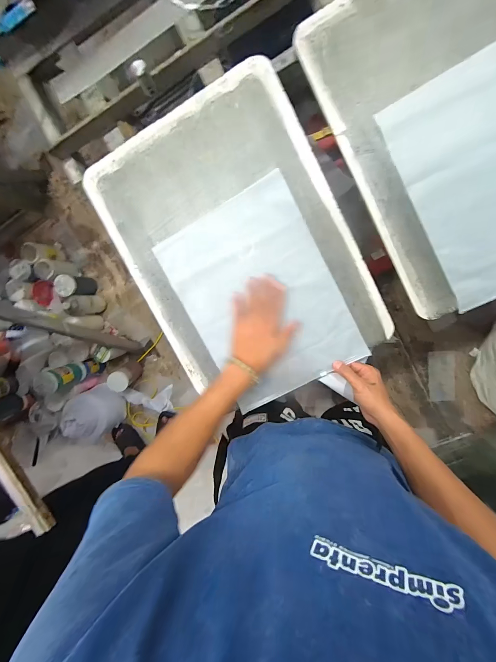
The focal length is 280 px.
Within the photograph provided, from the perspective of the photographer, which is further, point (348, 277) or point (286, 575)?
point (348, 277)

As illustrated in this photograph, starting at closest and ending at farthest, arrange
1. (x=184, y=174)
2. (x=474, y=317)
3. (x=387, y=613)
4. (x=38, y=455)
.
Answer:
(x=387, y=613)
(x=184, y=174)
(x=474, y=317)
(x=38, y=455)

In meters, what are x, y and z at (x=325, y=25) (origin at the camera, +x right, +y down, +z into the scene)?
(0.126, -0.495, 0.449)

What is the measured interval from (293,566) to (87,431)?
1.36 metres

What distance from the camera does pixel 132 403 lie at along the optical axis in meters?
1.40

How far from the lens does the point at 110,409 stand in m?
1.36

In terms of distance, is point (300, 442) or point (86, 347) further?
point (86, 347)

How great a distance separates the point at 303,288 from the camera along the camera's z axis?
53.2 cm

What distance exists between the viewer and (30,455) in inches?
54.12

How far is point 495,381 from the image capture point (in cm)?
114.5

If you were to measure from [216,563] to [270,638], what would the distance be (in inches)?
2.64

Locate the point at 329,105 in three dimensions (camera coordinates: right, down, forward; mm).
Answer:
(137, -380, 466)

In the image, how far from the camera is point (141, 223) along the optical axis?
541 millimetres

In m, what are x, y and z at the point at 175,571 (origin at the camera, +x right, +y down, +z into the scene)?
(-0.057, 0.188, 0.216)

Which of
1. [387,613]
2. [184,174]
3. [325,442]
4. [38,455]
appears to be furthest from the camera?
[38,455]

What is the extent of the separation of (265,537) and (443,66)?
0.69 m

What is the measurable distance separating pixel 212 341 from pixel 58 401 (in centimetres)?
106.5

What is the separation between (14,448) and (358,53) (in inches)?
75.46

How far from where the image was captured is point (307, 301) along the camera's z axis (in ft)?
1.76

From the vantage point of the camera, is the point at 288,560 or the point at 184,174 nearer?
the point at 288,560

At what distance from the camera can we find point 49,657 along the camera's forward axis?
0.16 m

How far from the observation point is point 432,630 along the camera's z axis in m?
0.18

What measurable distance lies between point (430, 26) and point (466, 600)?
2.347 ft
